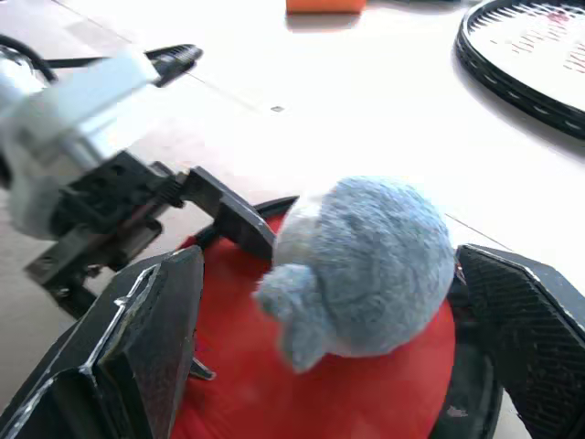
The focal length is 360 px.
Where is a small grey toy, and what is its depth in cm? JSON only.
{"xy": [358, 281], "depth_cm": 11.5}
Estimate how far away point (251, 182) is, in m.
0.238
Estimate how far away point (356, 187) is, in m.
0.123
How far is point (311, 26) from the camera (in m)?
0.395
